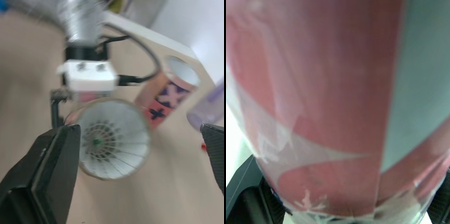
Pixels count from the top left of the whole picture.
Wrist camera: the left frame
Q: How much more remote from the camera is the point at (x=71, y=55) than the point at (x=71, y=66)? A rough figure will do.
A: about 44 millimeters
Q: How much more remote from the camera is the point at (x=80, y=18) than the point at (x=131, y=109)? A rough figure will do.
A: about 54 millimeters
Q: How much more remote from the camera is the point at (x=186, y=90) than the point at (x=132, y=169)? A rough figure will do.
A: about 105 millimeters
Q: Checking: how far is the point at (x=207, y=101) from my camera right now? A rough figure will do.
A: about 421 millimeters
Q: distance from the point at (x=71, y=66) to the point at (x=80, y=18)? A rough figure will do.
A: about 73 millimeters
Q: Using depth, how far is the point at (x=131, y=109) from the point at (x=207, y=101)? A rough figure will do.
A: about 333 millimeters
